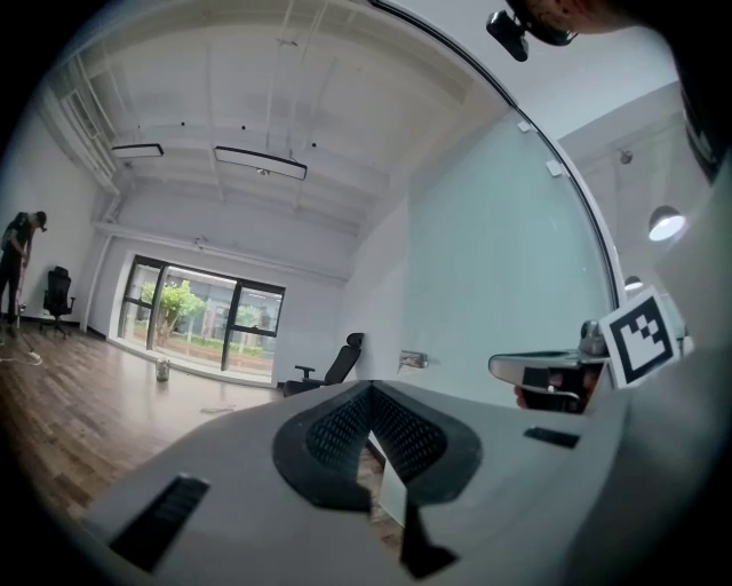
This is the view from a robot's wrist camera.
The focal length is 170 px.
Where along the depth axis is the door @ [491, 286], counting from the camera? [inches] approximately 24.0 inches
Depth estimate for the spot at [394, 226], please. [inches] approximately 73.0 inches
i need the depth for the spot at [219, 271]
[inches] approximately 103.6 inches
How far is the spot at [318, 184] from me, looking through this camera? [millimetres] approximately 2617 millimetres
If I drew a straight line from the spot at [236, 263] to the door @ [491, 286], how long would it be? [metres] approximately 3.727 metres
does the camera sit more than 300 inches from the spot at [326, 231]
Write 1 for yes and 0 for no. 0
